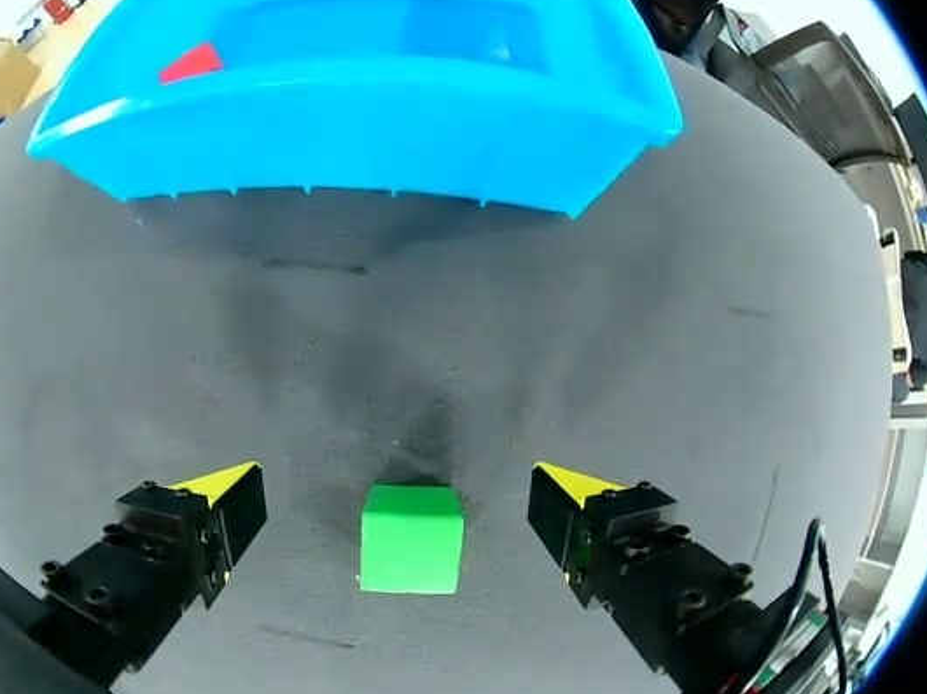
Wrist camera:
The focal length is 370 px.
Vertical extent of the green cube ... 2.8cm.
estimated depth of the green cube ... 9.4cm.
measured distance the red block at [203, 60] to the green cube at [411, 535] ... 20.4cm.
